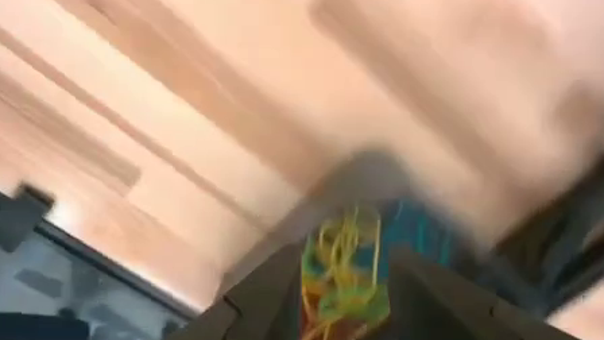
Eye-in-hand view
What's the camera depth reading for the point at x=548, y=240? 293 millimetres
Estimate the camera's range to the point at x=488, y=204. 312 millimetres
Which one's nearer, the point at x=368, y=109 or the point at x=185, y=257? the point at x=368, y=109
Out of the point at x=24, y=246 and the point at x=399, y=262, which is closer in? the point at x=399, y=262
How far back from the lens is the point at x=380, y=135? 289 millimetres
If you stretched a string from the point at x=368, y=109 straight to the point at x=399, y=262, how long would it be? 197 millimetres
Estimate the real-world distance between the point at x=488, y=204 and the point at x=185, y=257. 228 millimetres
